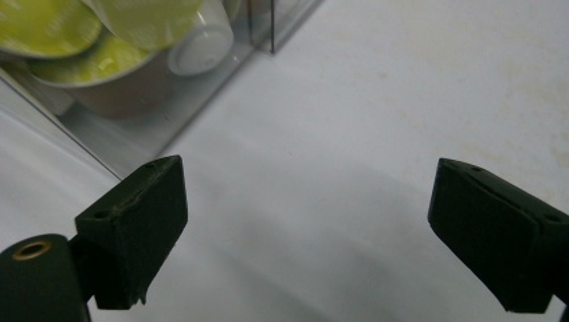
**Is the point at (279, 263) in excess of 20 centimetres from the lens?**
no

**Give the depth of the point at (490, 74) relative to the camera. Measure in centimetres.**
18.4 centimetres

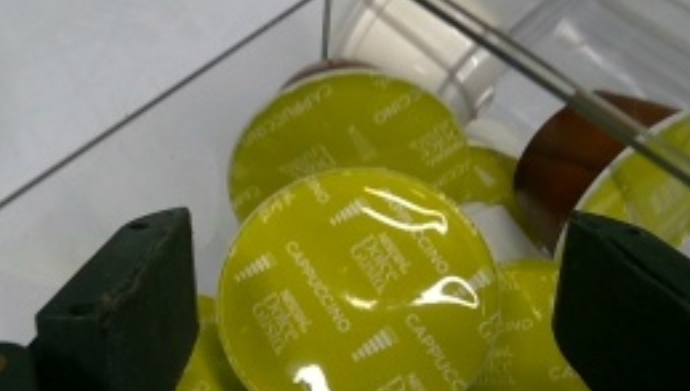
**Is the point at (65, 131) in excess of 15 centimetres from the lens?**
yes

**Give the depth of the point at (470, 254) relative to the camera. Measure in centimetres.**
10.9 centimetres

